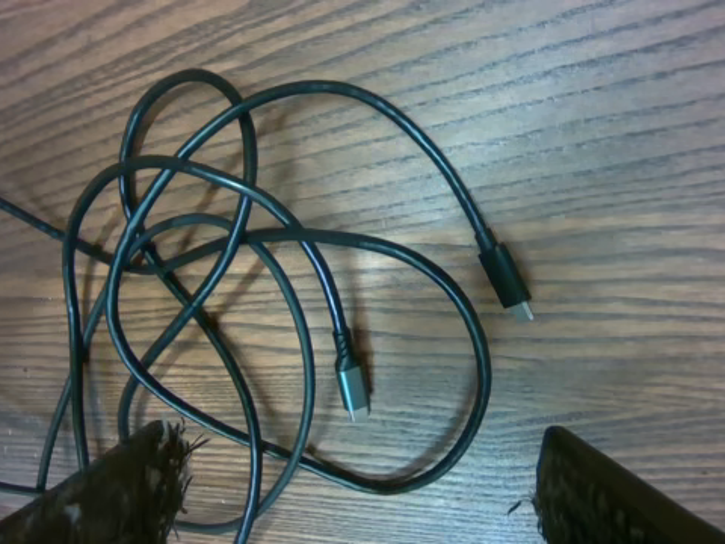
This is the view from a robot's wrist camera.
**In the direction the fingers point, how far is the plug at <352, 384> ahead of the jaws? Use cm.**
roughly 8.9 cm

**Does the hand's line of travel pass the plug at <352, 384> at a distance of 2.9 cm or less? (Y/N)**
N

